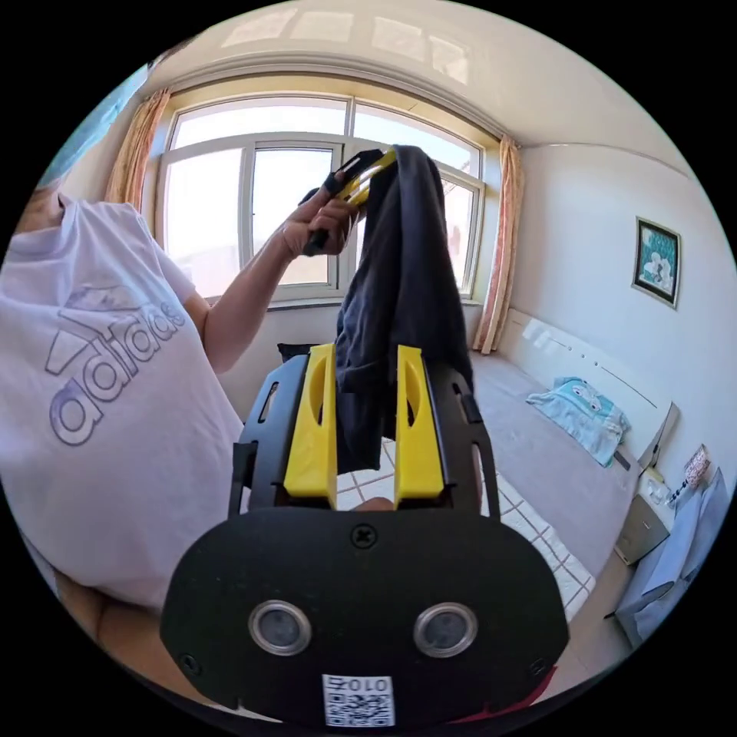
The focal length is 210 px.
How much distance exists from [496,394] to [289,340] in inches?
64.91

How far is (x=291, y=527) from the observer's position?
4.5 cm

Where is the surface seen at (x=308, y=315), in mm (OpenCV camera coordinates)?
(-449, -437, 1496)

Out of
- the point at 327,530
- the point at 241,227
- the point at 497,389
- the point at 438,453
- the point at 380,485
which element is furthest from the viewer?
the point at 497,389

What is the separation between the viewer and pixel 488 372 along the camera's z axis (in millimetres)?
1816

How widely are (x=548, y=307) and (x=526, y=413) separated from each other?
114.9 centimetres

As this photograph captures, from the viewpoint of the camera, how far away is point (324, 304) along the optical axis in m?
1.492

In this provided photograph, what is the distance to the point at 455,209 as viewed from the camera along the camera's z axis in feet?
5.535

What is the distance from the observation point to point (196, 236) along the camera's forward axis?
1.065m

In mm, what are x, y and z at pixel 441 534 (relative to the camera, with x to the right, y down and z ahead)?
(18, 40, 44)

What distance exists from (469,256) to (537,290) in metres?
0.802

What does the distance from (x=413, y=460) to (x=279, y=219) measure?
1809 millimetres

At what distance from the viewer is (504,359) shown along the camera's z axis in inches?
82.58

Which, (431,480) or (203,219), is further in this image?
(203,219)

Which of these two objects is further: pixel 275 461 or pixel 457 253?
pixel 457 253

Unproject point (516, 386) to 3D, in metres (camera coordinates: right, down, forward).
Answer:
(1.295, 0.102, 1.638)

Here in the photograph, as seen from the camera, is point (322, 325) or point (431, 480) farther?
point (322, 325)

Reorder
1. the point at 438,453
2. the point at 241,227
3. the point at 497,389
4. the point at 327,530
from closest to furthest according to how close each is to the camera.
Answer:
the point at 327,530 → the point at 438,453 → the point at 241,227 → the point at 497,389

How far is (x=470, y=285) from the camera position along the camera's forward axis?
82.82 inches

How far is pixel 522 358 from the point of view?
1.923 metres

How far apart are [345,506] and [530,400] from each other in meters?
1.590

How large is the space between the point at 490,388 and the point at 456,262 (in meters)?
1.355

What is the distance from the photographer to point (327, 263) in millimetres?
1540
